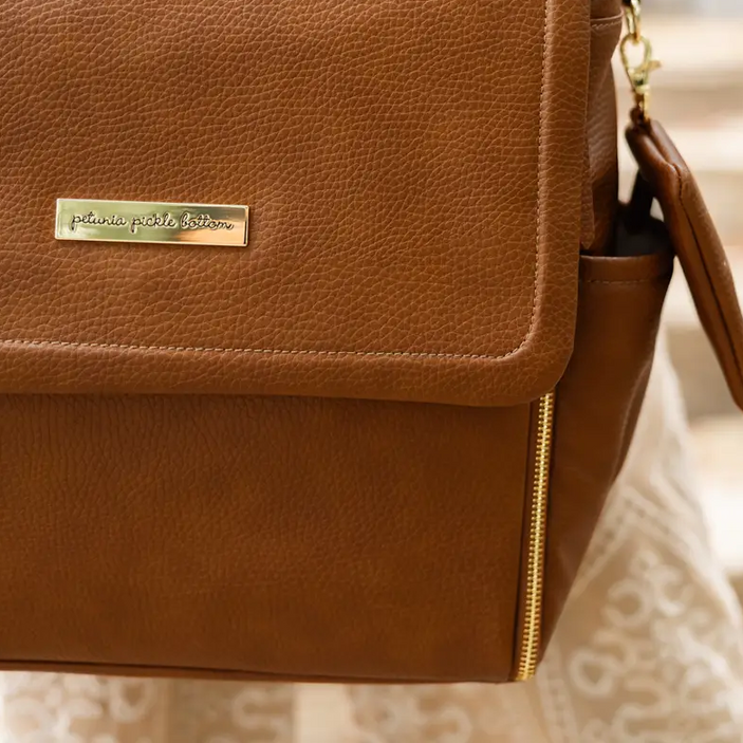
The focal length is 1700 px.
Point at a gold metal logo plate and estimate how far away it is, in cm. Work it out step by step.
Location: (151, 221)
Edges: (55, 219), (247, 226)
Size in the image = sqrt((247 - 55)**2 + (226 - 219)**2) = 192 px
Real size ~ 6.8 cm
Distance from the camera = focal length * real size / size in the image = 1700 * 6.8 / 192 = 60.2 cm
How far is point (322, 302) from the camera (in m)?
0.60
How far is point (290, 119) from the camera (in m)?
0.60
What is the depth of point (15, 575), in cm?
61.9
